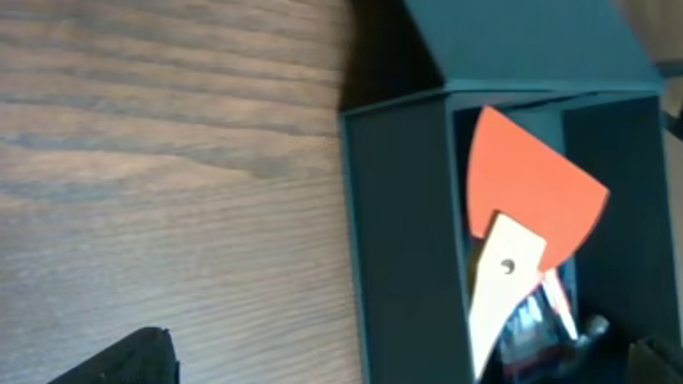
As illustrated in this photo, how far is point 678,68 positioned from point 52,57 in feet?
1.262

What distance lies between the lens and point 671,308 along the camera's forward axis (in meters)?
0.353

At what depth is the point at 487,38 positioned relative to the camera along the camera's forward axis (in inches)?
10.47

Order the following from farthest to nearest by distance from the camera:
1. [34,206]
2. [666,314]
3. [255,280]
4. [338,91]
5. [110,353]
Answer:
[666,314]
[338,91]
[255,280]
[34,206]
[110,353]

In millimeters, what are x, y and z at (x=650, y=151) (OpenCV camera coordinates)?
(202, -26, 354)

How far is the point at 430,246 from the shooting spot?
0.841 feet

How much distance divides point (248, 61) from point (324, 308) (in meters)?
0.128

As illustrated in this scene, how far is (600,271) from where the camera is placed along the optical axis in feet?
1.295

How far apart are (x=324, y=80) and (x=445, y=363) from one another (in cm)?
15.2

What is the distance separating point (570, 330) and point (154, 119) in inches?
10.93

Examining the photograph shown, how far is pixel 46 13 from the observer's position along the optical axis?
0.759 ft

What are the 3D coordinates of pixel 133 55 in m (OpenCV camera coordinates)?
(-0.086, -0.057, 0.249)

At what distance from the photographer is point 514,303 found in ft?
1.010

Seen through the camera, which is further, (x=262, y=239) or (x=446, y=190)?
(x=262, y=239)

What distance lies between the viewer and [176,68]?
0.847 feet

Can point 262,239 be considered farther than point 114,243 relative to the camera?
Yes

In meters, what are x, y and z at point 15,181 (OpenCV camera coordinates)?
(-0.119, -0.004, 0.224)

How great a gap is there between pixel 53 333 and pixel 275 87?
5.48 inches

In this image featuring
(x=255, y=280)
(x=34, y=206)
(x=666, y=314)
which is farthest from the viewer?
(x=666, y=314)

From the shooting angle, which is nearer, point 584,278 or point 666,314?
point 666,314

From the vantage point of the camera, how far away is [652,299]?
36.4 cm

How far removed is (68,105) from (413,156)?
14.2 centimetres

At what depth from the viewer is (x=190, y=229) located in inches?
10.24
